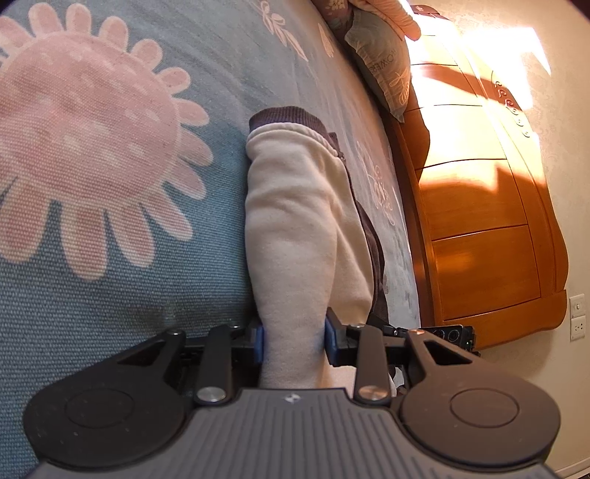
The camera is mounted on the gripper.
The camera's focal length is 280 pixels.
> What is the Euclidean distance between the blue flowered bedspread at column 110, row 295 and the sunlit wooden headboard at column 479, row 221? Tell me briefly.
I get 98.2 cm.
> Okay, how far behind the blue flowered bedspread at column 110, row 295 does the pillow at column 383, row 73 sit? Tell me briefly.
My estimate is 63.7 cm.
> From where the camera is, is the point at column 195, row 82 the more distant one compared to the sunlit wooden headboard at column 479, row 221?
Nope
> How much depth separates the point at column 368, row 181 from the point at column 386, row 177? Tell me briefly.
I'd say 22.0 cm.
